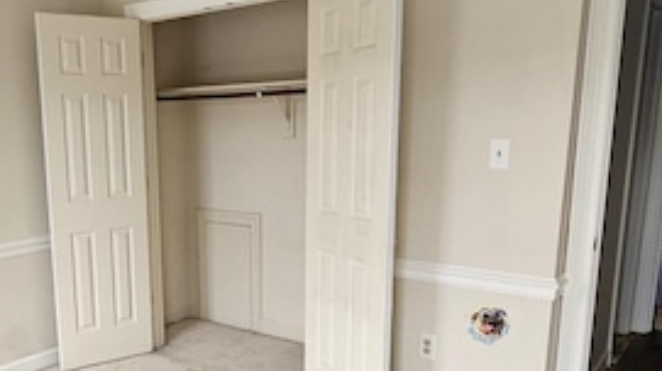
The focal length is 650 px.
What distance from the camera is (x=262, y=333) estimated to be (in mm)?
4143

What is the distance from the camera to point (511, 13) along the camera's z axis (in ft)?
8.55

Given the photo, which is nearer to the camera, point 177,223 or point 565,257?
point 565,257

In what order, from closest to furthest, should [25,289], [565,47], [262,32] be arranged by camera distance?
[565,47] → [25,289] → [262,32]

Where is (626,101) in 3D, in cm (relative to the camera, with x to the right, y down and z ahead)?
(144, -40, 371)

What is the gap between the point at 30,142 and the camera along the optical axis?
3215mm

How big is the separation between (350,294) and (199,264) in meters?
1.83

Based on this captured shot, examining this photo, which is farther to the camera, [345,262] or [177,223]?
[177,223]

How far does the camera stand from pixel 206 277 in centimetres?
435

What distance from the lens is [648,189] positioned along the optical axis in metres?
4.41

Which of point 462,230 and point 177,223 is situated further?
point 177,223

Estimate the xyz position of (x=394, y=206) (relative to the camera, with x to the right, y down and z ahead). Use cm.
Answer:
(23, 9, 265)

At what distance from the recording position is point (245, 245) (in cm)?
417

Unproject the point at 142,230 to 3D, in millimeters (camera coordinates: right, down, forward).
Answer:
(-1113, 266, 3660)

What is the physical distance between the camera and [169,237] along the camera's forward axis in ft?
13.8

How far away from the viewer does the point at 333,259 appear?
2938 millimetres

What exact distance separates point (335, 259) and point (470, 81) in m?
0.91

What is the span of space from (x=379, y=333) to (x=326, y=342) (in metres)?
0.39

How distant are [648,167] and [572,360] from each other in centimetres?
204

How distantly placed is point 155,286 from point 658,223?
3.10 meters

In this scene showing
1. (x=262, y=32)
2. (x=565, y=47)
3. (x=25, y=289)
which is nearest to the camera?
(x=565, y=47)

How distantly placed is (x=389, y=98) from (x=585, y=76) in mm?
680

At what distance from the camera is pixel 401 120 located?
9.28 feet
